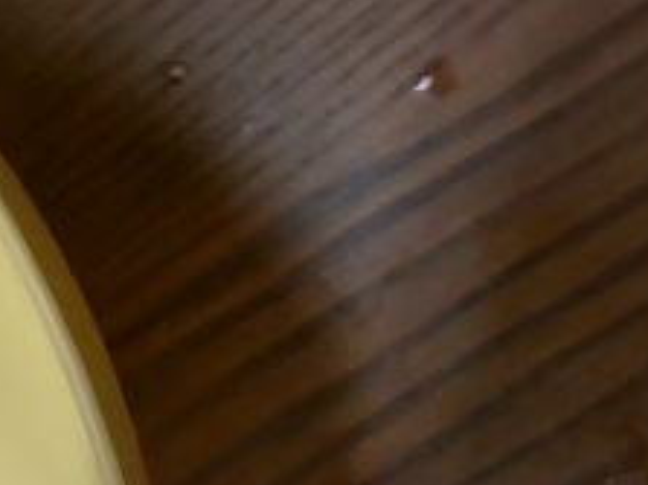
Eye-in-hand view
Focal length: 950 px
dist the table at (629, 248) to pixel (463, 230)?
about 3 centimetres

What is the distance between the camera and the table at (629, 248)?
about 17 centimetres

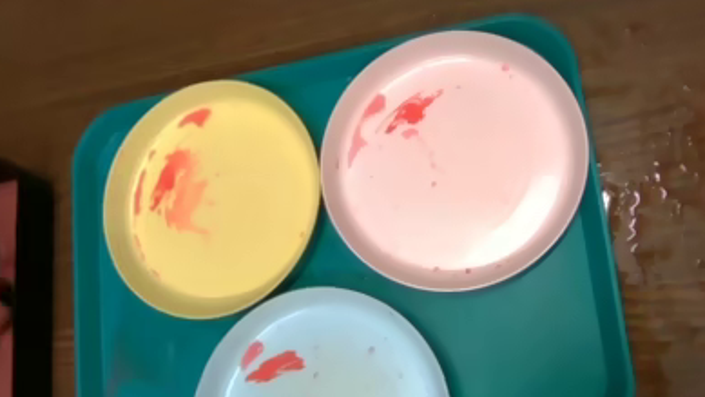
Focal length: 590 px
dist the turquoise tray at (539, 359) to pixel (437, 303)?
about 8 centimetres

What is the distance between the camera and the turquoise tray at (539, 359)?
about 38 centimetres

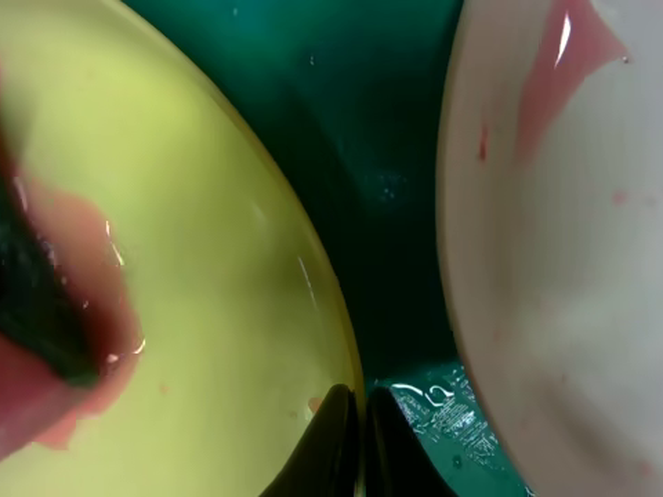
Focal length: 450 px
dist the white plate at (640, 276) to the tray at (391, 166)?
about 5 centimetres

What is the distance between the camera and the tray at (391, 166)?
about 9 centimetres

